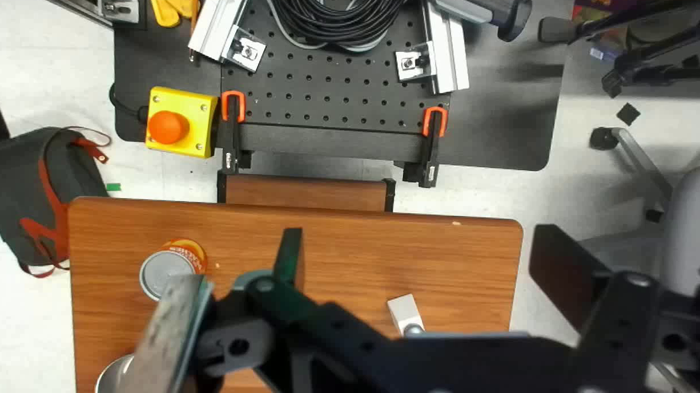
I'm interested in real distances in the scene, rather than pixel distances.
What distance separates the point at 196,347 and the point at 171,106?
46.5 cm

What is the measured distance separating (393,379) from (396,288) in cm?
51.8

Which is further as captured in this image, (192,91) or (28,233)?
(28,233)

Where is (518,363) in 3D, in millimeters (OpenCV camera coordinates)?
(35, 35, 88)

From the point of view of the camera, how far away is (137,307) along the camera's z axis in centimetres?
55.9

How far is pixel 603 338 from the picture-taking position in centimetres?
8.6

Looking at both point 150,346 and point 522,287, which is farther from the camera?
point 522,287

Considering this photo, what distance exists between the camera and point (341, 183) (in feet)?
3.782

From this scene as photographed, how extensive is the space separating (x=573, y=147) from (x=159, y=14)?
1187 mm

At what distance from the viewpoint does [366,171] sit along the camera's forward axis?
128.5cm

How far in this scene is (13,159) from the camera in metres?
1.117

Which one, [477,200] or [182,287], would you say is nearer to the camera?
[182,287]

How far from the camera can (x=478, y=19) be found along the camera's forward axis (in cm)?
49.5

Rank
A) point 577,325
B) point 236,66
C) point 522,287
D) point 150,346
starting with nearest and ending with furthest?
point 150,346 < point 577,325 < point 236,66 < point 522,287

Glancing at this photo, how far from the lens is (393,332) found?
59.1 centimetres

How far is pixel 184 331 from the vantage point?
0.311 feet

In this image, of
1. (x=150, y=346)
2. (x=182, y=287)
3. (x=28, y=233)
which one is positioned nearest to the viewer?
(x=150, y=346)

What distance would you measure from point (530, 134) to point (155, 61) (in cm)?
50.1

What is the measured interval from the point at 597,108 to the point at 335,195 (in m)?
0.820

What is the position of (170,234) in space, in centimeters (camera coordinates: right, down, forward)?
(-23.4, 4.9, 54.3)

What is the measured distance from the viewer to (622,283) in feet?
0.377

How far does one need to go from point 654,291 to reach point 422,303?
1.607 feet

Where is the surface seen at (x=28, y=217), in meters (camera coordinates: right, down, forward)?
(-0.894, 0.059, 1.151)
